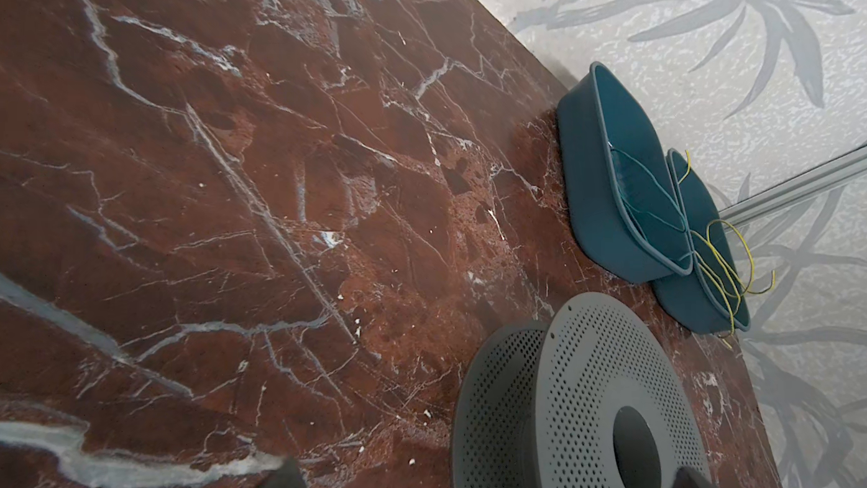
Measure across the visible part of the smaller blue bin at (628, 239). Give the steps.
Real span ≈ 22.3 cm
Edges: (580, 82), (648, 280)
Apparent span = √((648 − 580)² + (280 − 82)²) = 209 px
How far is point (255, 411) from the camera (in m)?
0.184
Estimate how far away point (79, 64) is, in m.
0.185
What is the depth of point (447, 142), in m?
0.351
